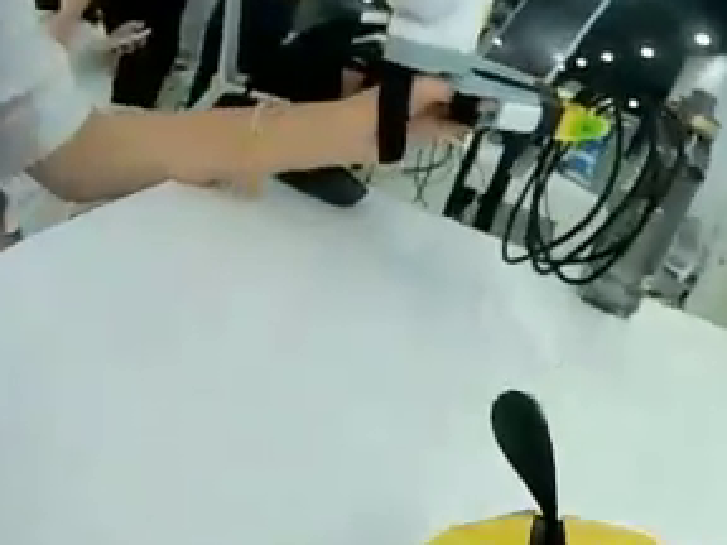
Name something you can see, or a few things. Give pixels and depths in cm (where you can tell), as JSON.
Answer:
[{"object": "coiled cable", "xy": [589, 200]}, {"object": "thin black Velcro strap", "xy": [523, 455], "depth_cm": 11.2}, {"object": "white desktop", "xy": [162, 437], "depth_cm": 15.6}]

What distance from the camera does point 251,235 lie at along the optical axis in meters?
0.348

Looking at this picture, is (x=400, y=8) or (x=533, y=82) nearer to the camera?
(x=400, y=8)

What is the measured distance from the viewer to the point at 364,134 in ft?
1.245

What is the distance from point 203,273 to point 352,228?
0.647ft

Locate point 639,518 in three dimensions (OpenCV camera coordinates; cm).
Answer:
(10.5, 10.4, 18.0)

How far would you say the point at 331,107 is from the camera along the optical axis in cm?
38.2

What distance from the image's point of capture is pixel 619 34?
4.871 metres

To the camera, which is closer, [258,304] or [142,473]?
[142,473]

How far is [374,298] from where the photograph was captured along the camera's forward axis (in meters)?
0.325

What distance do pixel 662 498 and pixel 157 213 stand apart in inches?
12.60

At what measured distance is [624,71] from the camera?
483.5cm

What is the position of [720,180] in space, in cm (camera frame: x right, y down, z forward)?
(325.0, -88.1, 408.2)

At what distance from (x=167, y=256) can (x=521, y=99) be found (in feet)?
0.874

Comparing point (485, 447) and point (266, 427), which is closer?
point (266, 427)

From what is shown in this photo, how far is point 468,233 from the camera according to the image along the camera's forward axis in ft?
2.005

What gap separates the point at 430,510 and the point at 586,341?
265 mm

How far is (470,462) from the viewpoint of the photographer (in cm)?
19.5
